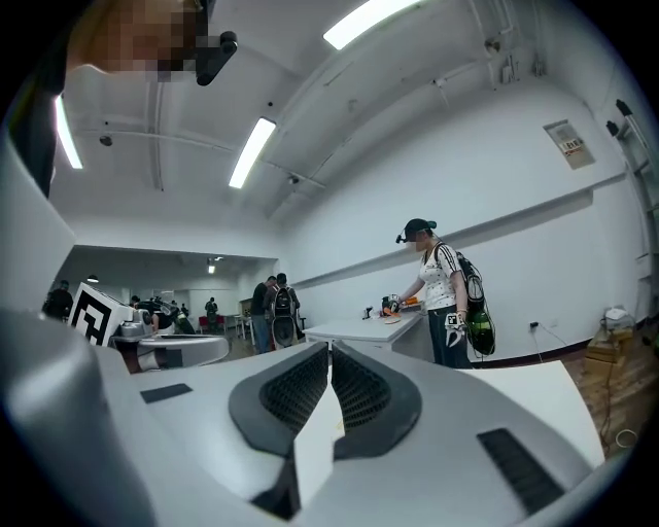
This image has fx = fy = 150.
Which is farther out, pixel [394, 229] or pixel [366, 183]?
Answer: Pixel [366, 183]
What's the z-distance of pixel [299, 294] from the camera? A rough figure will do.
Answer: 11 ft
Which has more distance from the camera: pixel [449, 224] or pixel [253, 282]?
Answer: Pixel [253, 282]
